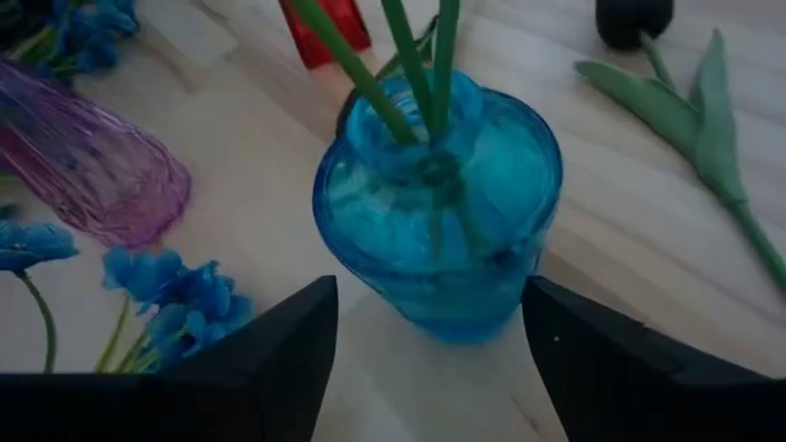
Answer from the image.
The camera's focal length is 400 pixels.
(1) Using top-left origin pixel coordinates, which of the dark bud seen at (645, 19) or the ribbed pink vase has the maximum vertical coordinate?
Solution: the ribbed pink vase
(2) Sweeping the ribbed pink vase away from the leaf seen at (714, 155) means moving it which way in the image, left or right?
Solution: left
(3) If this photo were rotated a full 360 degrees, would the ribbed pink vase end up to the left or right of the leaf?
Solution: left
(4) Turn the image a quarter turn anticlockwise: which of the dark bud or the leaf is then nearer the left-hand edge?
Solution: the dark bud
(5) Which way should the gripper drift, right or left, to bump into the dark bud?
Solution: right
